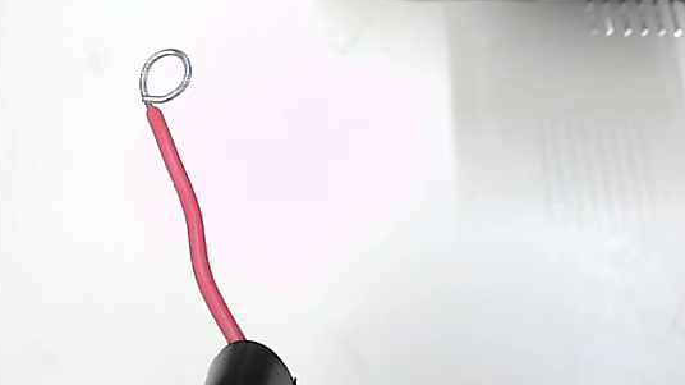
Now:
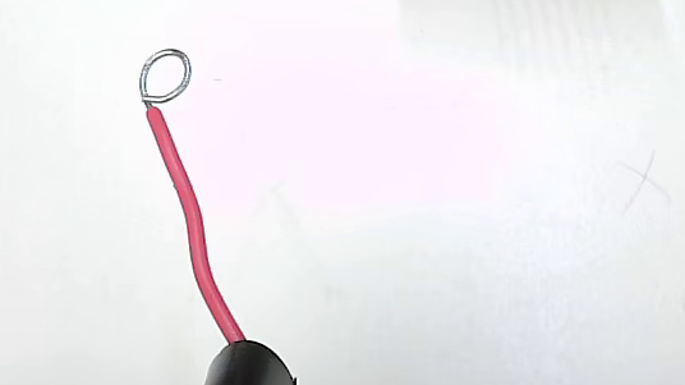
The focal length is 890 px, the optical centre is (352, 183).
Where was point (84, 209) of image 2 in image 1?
[164, 358]
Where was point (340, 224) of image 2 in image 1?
[395, 375]
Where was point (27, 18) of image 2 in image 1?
[95, 165]
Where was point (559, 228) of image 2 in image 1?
[590, 373]
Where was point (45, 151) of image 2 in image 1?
[123, 302]
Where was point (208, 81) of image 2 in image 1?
[272, 236]
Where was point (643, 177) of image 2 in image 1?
[669, 320]
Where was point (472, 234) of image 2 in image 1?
[512, 382]
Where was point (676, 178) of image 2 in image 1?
out of view
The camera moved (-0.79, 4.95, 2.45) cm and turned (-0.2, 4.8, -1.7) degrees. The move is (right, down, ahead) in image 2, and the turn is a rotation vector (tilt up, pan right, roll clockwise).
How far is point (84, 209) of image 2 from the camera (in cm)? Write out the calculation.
In image 1: (164, 358)
Lens distortion: too large to triangulate
Depth by eye ≈ 26.6 cm
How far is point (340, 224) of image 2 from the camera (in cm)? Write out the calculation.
In image 1: (395, 375)
Lens distortion: small
Corrected for the turn = (395, 375) rotated by (0.2, -4.8, 1.7) degrees = (315, 372)
Parallax in y = 372 - 224 = 148 px
Pixels from centre = 372 - 183 = 189 px
Depth = (focal length · move down - pixels from centre · move ahead) / parallax = (890 · 4.95 - 189 · 2.45) / 148 = (4405.5 - 463.05) / 148 = 3942.45 / 148 = 26.6 cm
